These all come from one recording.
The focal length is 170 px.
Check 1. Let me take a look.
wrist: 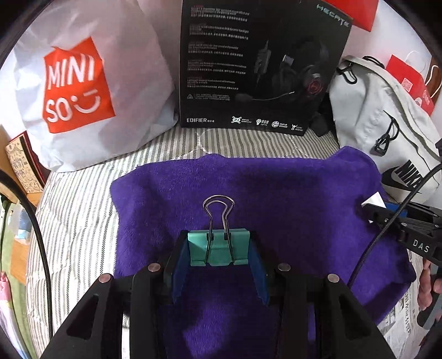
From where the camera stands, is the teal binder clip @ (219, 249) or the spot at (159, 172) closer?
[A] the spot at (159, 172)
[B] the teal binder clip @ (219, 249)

B

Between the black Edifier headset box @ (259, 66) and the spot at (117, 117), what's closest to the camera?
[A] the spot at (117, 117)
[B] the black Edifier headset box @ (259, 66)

A

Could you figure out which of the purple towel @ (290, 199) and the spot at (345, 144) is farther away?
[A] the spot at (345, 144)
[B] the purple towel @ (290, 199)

A

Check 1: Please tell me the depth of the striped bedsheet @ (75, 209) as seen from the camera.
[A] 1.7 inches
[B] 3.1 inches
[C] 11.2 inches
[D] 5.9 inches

D

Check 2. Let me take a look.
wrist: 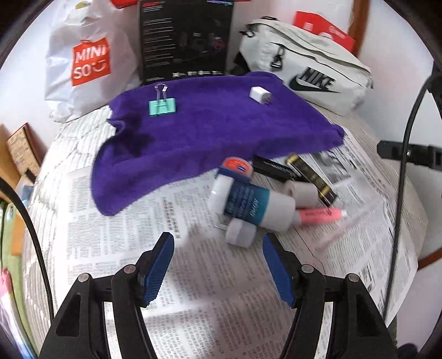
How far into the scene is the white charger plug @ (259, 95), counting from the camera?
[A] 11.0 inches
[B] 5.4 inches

A

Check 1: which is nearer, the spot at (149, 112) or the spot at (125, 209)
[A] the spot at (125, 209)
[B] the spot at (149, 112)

A

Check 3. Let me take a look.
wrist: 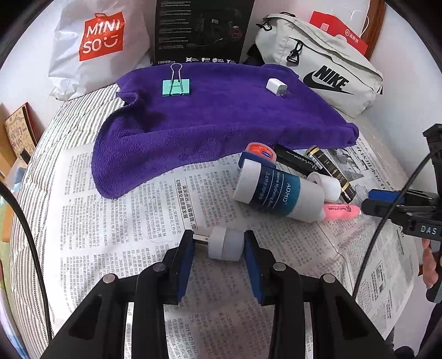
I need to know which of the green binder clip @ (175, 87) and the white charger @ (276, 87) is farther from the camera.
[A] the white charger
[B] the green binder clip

A

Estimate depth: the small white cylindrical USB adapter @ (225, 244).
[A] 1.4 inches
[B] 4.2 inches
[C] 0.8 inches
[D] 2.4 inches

B

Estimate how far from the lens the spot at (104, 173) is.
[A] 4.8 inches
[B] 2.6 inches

A

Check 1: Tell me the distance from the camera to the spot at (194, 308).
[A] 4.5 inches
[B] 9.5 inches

A

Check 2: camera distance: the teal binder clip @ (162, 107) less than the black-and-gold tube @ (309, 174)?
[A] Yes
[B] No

B

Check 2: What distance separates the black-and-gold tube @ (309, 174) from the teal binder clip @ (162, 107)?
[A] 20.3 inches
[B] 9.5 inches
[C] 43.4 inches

B

